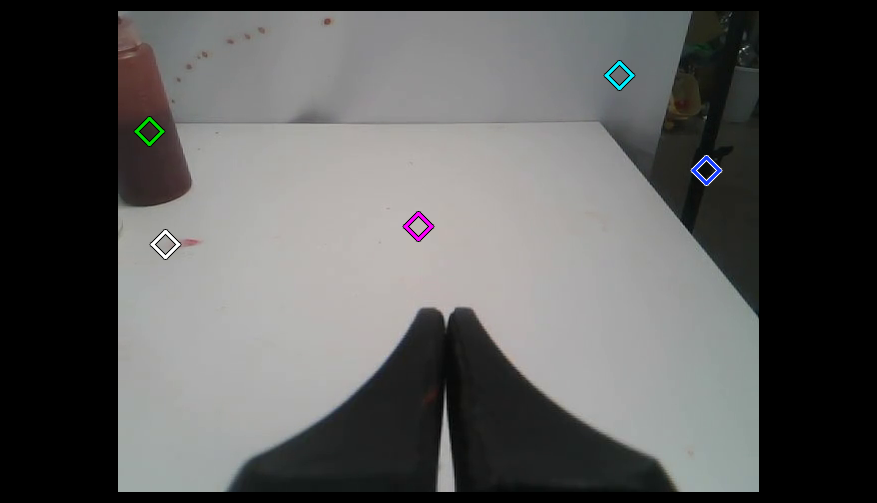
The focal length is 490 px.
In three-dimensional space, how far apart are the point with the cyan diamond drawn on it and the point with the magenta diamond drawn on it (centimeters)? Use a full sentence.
The vector from the point with the cyan diamond drawn on it to the point with the magenta diamond drawn on it has a length of 38.3 cm.
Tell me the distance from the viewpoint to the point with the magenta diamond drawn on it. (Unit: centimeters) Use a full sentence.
The z-distance from the camera to the point with the magenta diamond drawn on it is 48.0 cm.
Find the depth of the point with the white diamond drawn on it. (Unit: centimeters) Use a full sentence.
The estimated depth of the point with the white diamond drawn on it from the camera is 45.0 cm.
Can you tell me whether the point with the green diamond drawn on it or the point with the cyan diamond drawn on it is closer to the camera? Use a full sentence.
Measured from the camera, the closer of the point with the green diamond drawn on it and the point with the cyan diamond drawn on it is the point with the green diamond drawn on it.
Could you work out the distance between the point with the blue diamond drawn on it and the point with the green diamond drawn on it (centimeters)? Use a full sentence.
The distance separating the point with the blue diamond drawn on it and the point with the green diamond drawn on it is roughly 71.6 cm.
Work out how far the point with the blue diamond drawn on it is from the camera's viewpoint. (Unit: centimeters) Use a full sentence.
Seen from the camera, the point with the blue diamond drawn on it lies at a depth of 73.2 cm.
